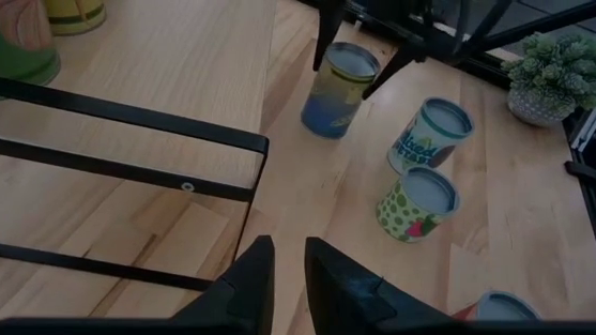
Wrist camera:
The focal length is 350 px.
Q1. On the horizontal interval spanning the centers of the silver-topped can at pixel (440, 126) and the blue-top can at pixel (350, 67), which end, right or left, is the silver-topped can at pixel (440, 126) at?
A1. right

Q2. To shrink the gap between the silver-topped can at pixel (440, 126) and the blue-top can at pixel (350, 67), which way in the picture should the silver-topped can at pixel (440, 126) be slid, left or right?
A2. left

